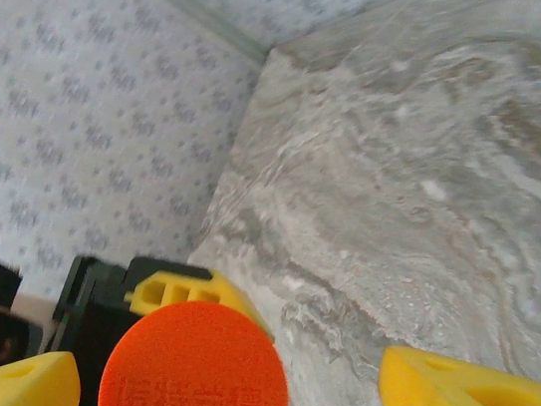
How far are you from the orange lid at (193, 387)? Measure from the fingertips. (in inches)
Answer:
0.5 in
